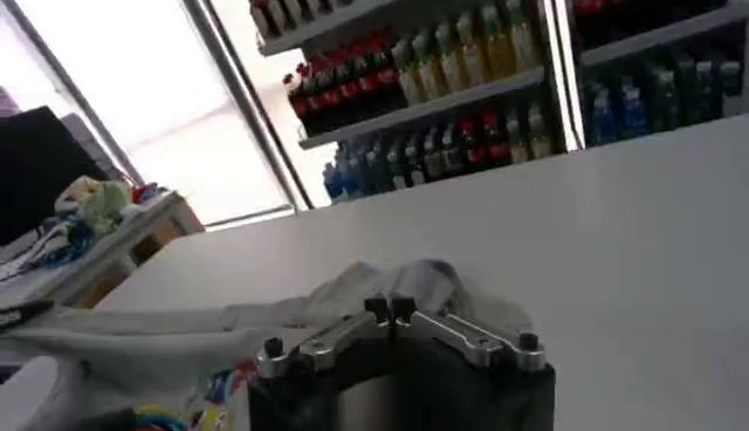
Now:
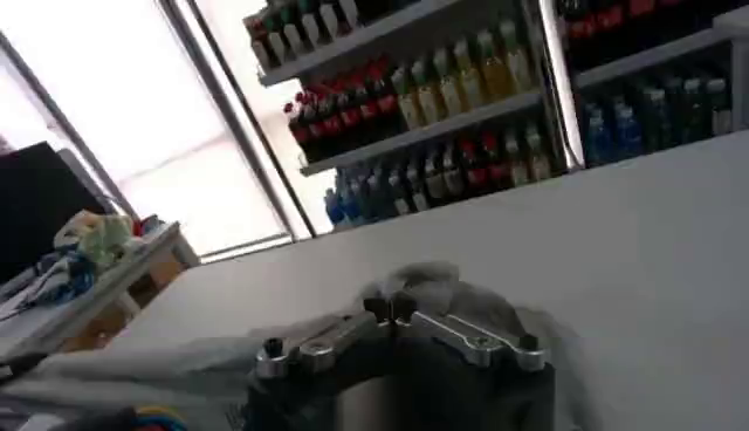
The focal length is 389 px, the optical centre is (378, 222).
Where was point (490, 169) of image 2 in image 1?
[490, 148]
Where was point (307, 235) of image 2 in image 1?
[305, 208]
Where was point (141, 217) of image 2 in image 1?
[144, 184]
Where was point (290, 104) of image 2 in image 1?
[290, 75]
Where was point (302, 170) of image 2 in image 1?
[301, 143]
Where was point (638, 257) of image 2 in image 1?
[598, 244]
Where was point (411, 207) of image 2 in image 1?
[408, 183]
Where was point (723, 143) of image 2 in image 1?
[706, 130]
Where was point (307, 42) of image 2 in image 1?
[307, 11]
